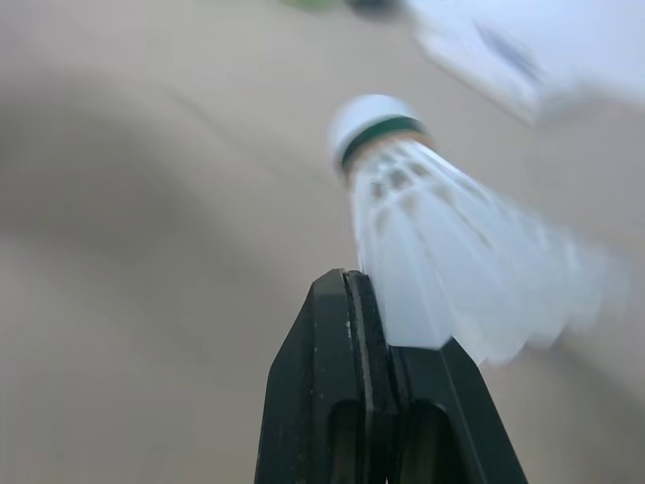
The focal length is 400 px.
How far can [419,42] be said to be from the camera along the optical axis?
425mm

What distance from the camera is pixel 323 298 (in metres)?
0.07

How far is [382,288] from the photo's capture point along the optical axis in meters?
0.07

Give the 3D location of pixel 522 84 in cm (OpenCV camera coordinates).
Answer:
(19.5, -15.7, 37.9)

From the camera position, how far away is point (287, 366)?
0.06 meters

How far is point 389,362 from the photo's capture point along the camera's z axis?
0.06m

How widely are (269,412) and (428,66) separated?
408mm

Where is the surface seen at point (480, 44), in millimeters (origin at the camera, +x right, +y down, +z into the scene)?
(171, -218, 423)

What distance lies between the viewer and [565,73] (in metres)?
0.40

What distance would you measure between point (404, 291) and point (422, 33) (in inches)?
17.91

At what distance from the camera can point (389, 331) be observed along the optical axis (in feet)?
0.21

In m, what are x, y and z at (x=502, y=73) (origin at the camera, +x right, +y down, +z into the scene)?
(0.179, -0.172, 0.388)

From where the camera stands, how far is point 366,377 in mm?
60

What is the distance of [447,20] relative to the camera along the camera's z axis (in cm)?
45.5

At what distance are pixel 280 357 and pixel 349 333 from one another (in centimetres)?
1.2
